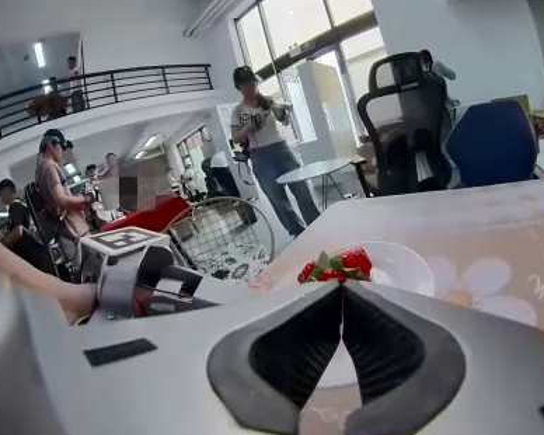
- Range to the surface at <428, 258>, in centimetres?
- approximately 27.9 centimetres
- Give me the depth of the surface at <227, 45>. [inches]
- approximately 177.7 inches
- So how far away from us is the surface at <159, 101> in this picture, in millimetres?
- approximately 4544 millimetres
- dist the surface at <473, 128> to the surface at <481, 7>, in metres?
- approximately 3.278 metres
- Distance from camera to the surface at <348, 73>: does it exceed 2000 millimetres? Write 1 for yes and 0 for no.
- 1
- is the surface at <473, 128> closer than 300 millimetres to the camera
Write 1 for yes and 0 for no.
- 0
